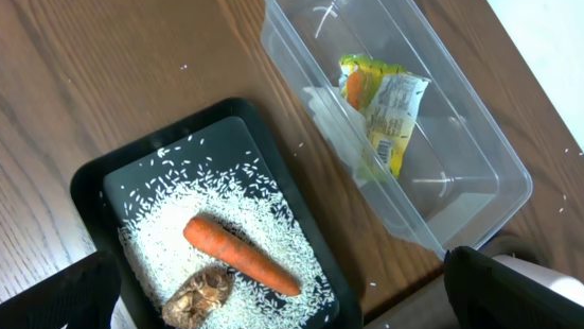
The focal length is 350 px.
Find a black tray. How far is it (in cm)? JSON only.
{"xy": [101, 217], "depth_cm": 33.5}
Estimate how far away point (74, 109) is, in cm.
35.3
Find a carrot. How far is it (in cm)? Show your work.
Pixel: (207, 235)
Endpoints: (187, 223), (296, 295)
Size in the image = sqrt((296 - 187)**2 + (295 - 223)**2) = 131 px
Physical size ~ 13.4 cm
Distance = focal length * physical size / size in the image = 350 * 13.4 / 131 = 35.8 cm
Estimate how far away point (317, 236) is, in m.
0.376
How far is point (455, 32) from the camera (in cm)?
47.4
